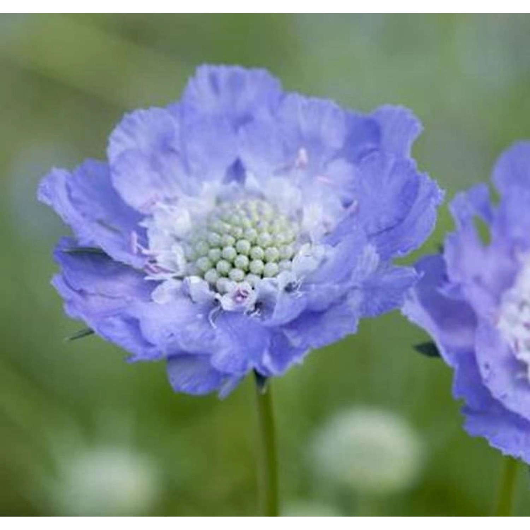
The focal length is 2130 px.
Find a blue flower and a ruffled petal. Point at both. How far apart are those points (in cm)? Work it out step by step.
Blue flower: pixel (239, 228), depth ≈ 36.8 cm
Ruffled petal: pixel (476, 255), depth ≈ 37.0 cm
Gap in the image plane ≈ 4.1 cm
Depth gap = 37.0 - 36.8 = 0.2 cm
Total distance = √(gap in the image plane² + depth gap²) = √(4.1² + 0.2²) = 4.1 cm
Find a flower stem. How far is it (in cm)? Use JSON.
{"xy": [267, 450], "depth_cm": 35.0}
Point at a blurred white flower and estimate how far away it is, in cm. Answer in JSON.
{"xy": [368, 451], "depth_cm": 43.9}
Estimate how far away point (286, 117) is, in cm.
37.6
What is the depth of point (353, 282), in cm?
33.8
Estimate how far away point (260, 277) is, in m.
0.362
